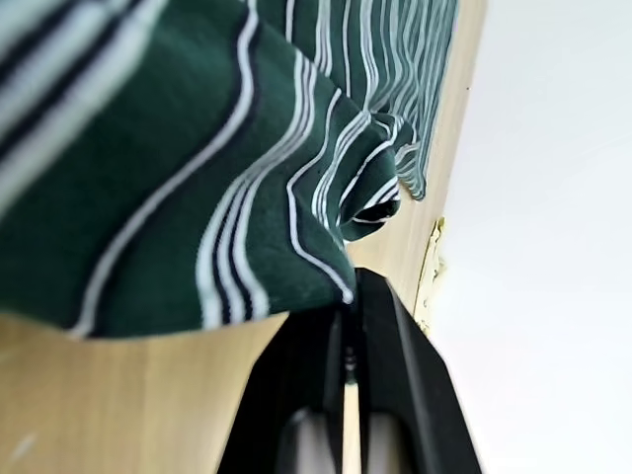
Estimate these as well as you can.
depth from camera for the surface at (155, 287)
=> ~6.6 centimeters.
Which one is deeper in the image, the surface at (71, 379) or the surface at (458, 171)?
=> The surface at (458, 171).
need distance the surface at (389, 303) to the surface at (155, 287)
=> ~5.4 centimeters.
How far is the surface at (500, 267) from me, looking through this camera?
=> ~58.9 centimeters.
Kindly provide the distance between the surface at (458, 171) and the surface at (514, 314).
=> ~30.4 centimeters.
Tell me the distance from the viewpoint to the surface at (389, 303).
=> ~7.2 centimeters.
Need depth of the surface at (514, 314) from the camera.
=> ~57.9 centimeters.
